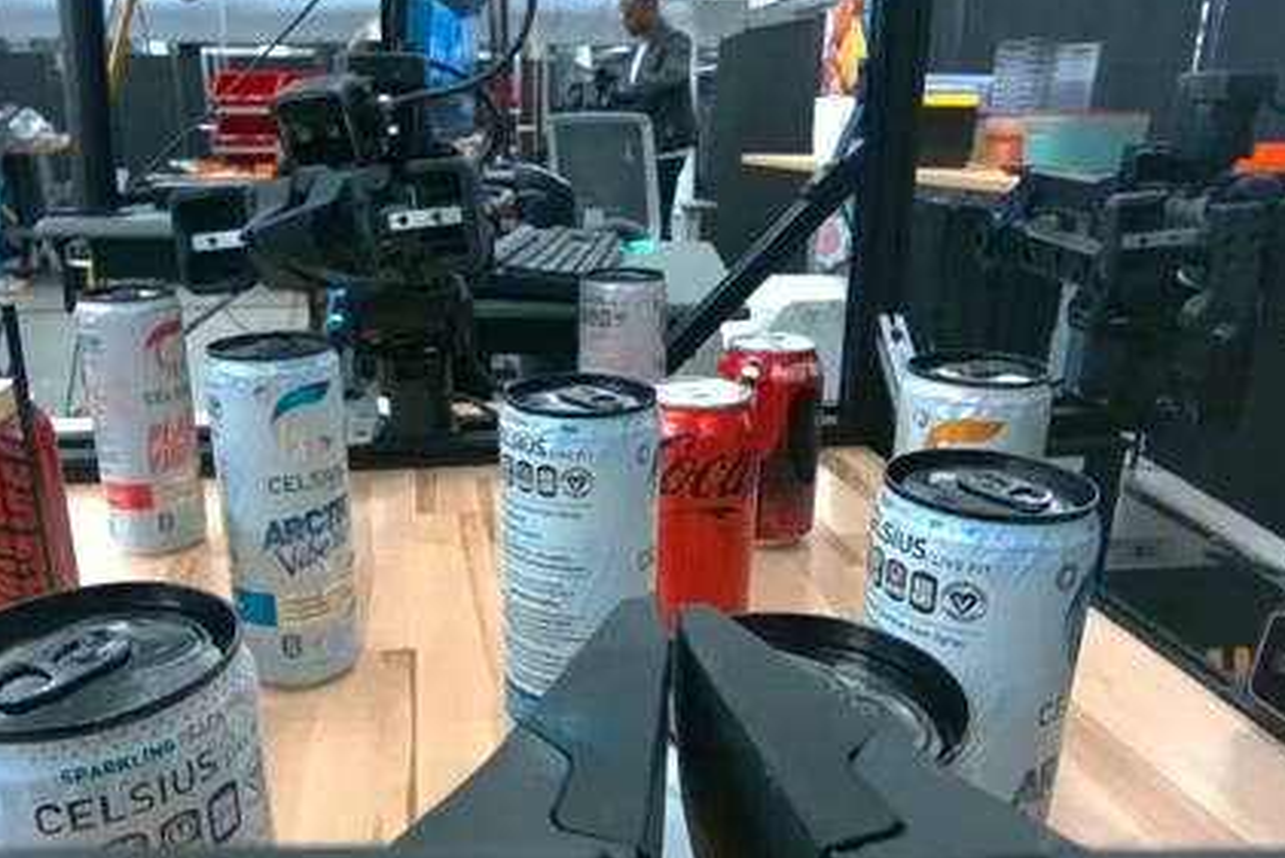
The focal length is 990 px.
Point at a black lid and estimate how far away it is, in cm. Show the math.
Location: (987, 487)
Edges: (886, 472), (1098, 499)
Apparent span = sqrt((1098 - 886)^2 + (499 - 472)^2) = 214 px
Real span ≈ 5.2 cm
Depth = focal length * real span / apparent span = 990 * 5.2 / 214 = 24.1 cm
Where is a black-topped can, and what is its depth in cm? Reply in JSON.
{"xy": [86, 746], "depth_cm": 15.2}
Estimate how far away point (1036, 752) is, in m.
0.262
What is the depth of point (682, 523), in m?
0.481
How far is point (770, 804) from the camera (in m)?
0.069
